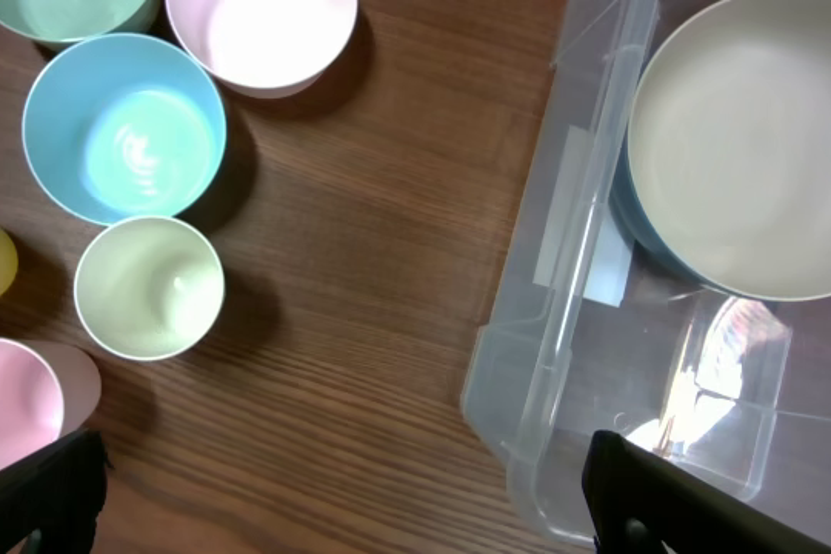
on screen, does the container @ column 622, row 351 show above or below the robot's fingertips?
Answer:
Above.
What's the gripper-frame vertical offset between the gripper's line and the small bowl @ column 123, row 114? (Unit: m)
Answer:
0.023 meters up.
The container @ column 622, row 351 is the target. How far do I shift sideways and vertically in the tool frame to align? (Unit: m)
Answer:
0.204 meters right, 0.140 meters down.
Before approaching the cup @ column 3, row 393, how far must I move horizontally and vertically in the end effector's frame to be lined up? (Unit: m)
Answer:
0.218 meters left, 0.131 meters down.
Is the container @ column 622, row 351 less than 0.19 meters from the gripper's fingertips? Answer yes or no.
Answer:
No.
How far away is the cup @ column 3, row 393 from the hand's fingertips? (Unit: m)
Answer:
0.310 meters.
